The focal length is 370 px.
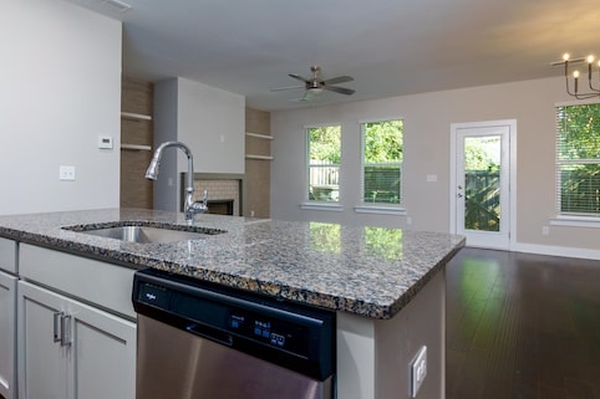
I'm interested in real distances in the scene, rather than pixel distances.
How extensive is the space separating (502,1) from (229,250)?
3.23 m

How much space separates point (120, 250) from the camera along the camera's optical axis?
108 cm

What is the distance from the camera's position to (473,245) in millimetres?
5964

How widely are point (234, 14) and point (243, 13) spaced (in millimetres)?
88

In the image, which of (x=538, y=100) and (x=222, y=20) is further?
(x=538, y=100)

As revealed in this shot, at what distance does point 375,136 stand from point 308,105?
1.49 meters

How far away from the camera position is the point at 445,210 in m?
6.11

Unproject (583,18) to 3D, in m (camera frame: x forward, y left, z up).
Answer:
(3.26, -2.53, 1.62)

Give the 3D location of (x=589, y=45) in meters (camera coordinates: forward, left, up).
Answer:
(3.91, -3.09, 1.65)

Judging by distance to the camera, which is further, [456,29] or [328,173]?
[328,173]

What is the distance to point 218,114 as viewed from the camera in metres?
6.12

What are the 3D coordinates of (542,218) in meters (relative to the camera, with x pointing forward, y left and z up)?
(5.42, -3.53, -0.27)

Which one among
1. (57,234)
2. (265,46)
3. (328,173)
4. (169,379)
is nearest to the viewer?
(169,379)

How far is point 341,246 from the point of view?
1188mm

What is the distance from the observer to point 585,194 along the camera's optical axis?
17.0 ft

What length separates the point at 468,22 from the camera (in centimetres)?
342

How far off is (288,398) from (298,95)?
6.21 meters

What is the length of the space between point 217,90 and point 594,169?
5689 mm

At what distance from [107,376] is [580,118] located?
6.23 m

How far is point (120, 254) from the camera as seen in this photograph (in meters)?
1.07

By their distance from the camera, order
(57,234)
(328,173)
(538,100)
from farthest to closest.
(328,173) → (538,100) → (57,234)

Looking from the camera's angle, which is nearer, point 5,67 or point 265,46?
point 5,67

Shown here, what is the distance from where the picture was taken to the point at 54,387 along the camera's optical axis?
1339 mm
